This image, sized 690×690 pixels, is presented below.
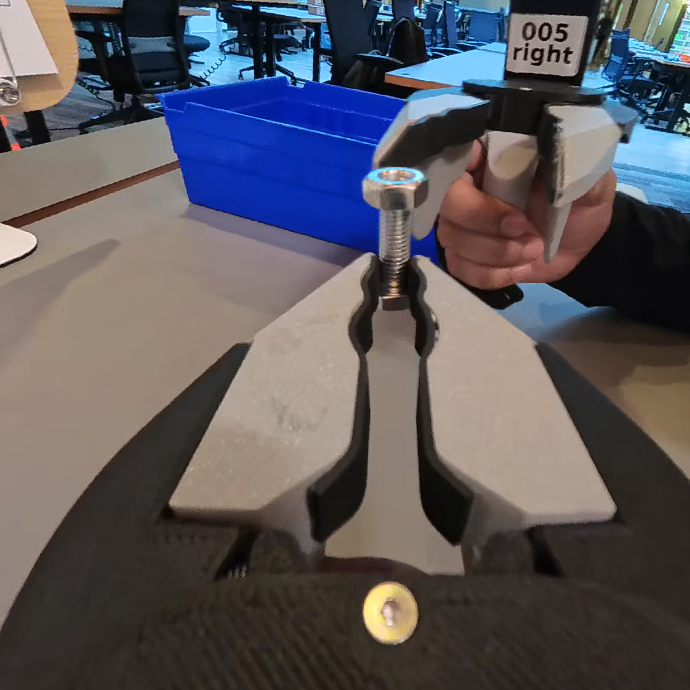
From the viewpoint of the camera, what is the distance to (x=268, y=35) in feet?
12.89

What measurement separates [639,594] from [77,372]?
0.957 ft

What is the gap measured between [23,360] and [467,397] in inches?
11.32

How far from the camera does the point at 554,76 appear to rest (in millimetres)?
222

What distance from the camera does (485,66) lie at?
6.725 feet

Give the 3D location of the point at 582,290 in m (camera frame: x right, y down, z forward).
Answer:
(0.184, -0.044, 0.323)

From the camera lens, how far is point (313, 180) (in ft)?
1.26

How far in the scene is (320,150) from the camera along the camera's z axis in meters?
0.36

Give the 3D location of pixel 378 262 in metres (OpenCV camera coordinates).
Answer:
(0.011, -0.026, 0.132)

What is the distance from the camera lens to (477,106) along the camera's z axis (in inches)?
7.10

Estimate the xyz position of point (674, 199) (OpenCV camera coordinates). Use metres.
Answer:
(2.395, -1.068, 2.885)

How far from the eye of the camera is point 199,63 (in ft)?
14.83

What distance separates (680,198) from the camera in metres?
2.93

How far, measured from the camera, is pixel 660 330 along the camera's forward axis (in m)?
0.34

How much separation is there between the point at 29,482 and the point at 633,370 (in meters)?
0.35

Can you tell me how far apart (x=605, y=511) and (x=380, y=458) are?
0.590 ft
